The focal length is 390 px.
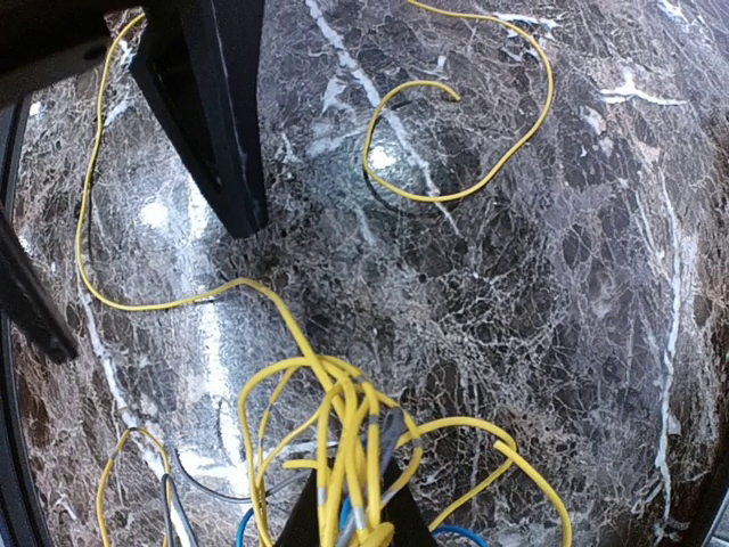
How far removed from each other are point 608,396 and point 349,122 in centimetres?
16.8

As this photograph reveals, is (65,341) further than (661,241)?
No

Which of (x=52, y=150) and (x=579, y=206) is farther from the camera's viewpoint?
(x=52, y=150)

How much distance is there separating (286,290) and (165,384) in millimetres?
69

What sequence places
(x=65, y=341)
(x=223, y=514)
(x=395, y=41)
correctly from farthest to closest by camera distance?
(x=395, y=41)
(x=223, y=514)
(x=65, y=341)

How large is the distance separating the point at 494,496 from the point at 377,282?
103 millimetres

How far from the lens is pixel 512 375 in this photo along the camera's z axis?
145 millimetres

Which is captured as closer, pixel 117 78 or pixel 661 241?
pixel 661 241

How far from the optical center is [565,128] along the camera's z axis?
0.16 meters

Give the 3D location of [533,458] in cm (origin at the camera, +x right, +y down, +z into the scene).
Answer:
(7.5, 7.7, 13.9)

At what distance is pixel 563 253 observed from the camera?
0.496ft

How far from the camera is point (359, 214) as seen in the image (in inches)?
6.24

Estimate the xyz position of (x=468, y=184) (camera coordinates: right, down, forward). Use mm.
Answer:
(49, -38, 158)

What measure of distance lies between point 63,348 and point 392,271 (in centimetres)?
11.8

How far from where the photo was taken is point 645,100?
0.16 m

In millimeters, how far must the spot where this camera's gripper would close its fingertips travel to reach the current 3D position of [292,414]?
59

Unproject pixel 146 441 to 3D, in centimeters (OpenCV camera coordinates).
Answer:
(-9.4, 7.5, 14.8)

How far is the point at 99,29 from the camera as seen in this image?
2.92 inches

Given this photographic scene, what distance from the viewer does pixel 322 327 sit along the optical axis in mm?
152

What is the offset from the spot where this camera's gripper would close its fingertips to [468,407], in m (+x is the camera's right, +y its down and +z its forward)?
(0.045, 0.001, 0.050)

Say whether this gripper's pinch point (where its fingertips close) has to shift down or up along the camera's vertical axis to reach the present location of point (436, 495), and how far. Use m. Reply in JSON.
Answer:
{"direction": "down", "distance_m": 0.037}

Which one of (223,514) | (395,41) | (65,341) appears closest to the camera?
(65,341)

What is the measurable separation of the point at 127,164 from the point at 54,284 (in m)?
0.07

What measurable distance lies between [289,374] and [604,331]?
13.5 centimetres

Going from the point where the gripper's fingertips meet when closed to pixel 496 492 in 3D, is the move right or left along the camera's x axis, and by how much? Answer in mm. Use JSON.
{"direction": "right", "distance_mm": 58}

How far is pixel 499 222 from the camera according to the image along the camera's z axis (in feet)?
0.51

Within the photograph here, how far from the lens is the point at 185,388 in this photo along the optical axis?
151 mm
